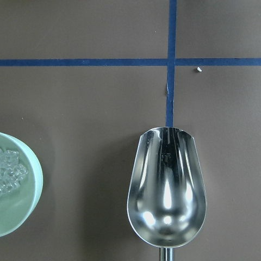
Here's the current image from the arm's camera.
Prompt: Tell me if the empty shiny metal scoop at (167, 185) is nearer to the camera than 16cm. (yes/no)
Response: No

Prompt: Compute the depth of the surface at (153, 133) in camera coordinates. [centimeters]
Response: Around 33.6cm.

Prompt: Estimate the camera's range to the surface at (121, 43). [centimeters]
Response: It's 35.2cm away.

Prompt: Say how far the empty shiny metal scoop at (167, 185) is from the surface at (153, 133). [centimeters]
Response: That's roughly 7.0cm.

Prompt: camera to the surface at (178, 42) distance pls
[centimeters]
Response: Roughly 34.0cm from the viewpoint.

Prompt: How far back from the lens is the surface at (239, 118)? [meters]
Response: Roughly 0.328m from the viewpoint.

